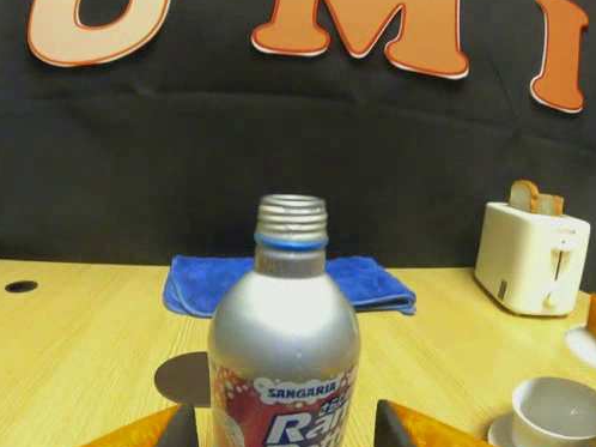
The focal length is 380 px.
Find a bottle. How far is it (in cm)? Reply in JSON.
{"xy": [285, 340], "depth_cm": 12.0}
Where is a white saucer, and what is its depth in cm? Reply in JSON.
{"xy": [498, 436], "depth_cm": 19.5}
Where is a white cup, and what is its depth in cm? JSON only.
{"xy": [561, 418], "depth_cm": 19.3}
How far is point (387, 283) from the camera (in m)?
0.484
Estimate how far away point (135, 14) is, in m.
0.433
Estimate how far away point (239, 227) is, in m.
0.574
